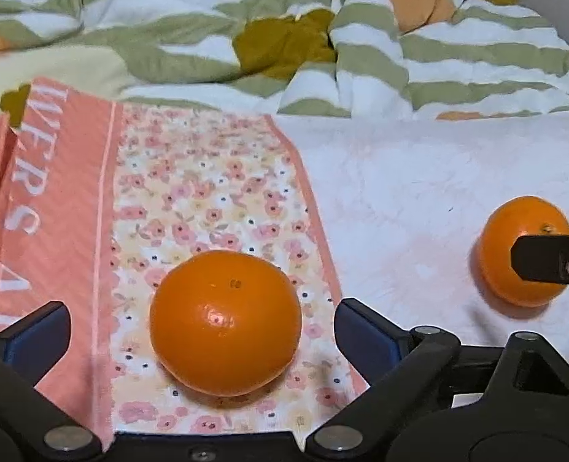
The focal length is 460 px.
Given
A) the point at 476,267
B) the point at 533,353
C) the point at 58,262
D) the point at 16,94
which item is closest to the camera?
the point at 533,353

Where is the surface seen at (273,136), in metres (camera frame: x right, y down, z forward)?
(-0.007, -0.062, 0.301)

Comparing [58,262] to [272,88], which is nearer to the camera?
[58,262]

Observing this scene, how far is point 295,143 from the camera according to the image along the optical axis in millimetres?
288

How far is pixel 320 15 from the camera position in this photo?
28.49 inches

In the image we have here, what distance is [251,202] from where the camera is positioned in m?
0.247

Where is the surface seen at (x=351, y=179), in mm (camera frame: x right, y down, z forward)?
(40, -30, 267)

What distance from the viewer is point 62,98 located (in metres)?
0.275

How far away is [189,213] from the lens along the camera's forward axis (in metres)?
0.237

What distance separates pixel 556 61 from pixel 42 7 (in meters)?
0.984

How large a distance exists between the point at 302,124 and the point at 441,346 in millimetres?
254

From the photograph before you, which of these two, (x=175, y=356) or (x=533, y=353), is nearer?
(x=533, y=353)

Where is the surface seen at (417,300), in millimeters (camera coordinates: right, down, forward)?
(68, 35, 224)

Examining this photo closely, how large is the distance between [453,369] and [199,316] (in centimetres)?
9.3

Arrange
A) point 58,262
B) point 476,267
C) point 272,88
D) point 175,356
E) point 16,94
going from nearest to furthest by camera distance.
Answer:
point 175,356
point 58,262
point 476,267
point 16,94
point 272,88

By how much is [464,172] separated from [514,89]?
0.502m

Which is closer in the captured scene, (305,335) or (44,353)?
(44,353)

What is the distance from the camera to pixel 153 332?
6.42 inches

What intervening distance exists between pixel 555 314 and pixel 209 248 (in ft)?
0.656

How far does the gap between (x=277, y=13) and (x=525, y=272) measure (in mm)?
677

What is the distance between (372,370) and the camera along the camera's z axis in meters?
0.126

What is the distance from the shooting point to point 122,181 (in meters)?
0.245

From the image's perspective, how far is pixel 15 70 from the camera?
1.674 feet
